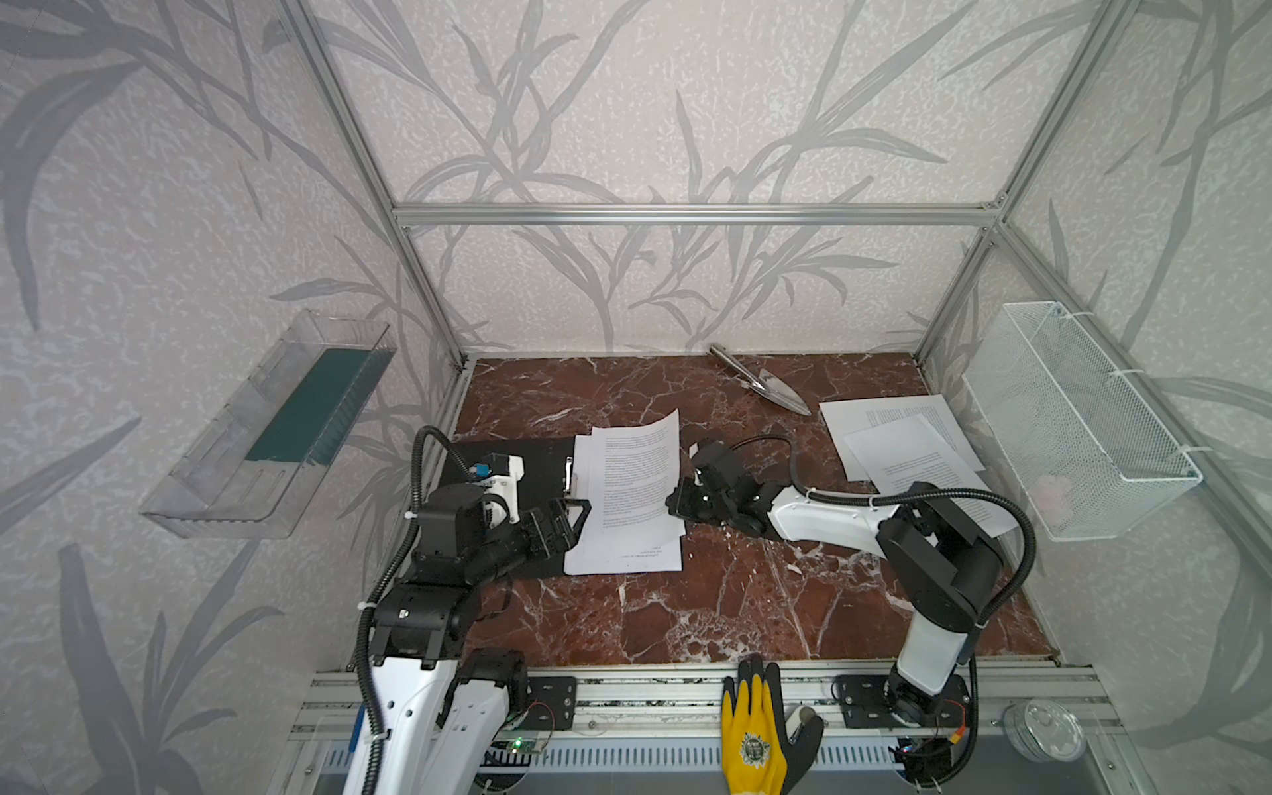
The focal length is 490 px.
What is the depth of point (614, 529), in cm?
93.9
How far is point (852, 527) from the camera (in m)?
0.552
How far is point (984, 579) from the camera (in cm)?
49.0
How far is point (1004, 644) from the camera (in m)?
0.819
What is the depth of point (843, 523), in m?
0.563
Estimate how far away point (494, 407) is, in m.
1.138
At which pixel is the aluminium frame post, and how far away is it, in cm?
(445, 328), 117.4 cm
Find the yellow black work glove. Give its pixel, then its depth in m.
(760, 755), 0.694 m
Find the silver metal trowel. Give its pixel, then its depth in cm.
(762, 381), 117.6 cm
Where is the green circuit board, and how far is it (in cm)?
(521, 745), 72.2 cm
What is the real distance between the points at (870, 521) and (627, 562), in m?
0.502
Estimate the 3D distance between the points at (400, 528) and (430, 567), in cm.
57.5
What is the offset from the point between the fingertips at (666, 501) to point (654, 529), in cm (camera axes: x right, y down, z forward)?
-2.3, 5.9, 2.7
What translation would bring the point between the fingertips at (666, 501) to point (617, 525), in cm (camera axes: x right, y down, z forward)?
-9.4, 5.1, 2.7
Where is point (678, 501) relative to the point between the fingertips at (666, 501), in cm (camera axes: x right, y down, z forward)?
1.9, -2.1, -10.7
